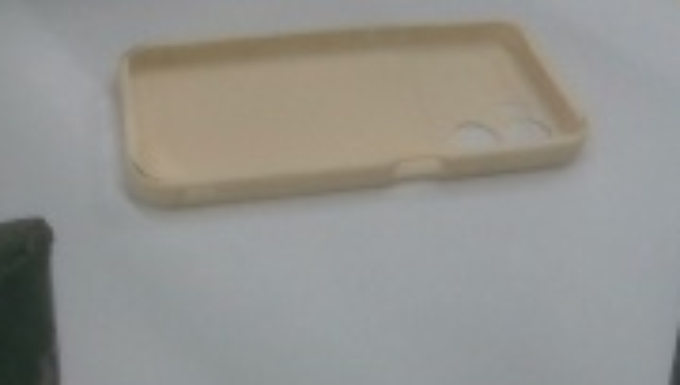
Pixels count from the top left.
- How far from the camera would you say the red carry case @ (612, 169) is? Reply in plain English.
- I'd need a view that shows the red carry case, and this one doesn't.
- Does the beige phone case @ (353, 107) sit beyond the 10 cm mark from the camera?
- Yes
